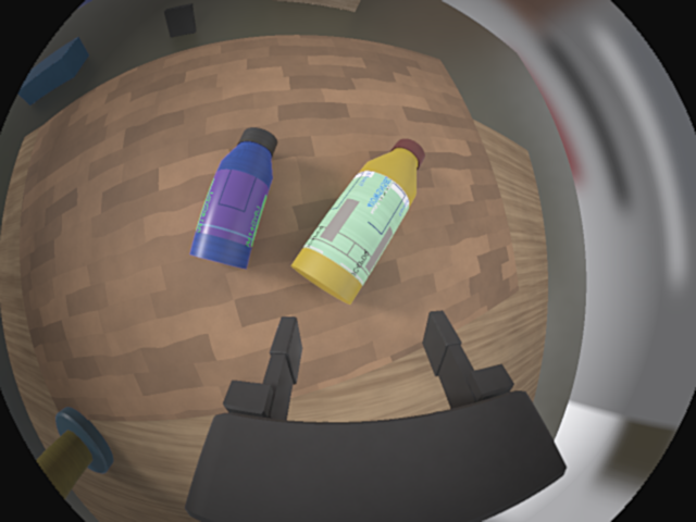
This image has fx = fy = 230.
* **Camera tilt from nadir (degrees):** 18
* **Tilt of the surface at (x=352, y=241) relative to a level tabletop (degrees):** 7
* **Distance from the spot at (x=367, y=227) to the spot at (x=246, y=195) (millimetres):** 80
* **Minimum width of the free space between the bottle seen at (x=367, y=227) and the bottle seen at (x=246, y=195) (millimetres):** 30
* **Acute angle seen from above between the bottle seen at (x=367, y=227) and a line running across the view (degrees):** 56
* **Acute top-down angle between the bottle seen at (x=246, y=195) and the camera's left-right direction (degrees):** 77
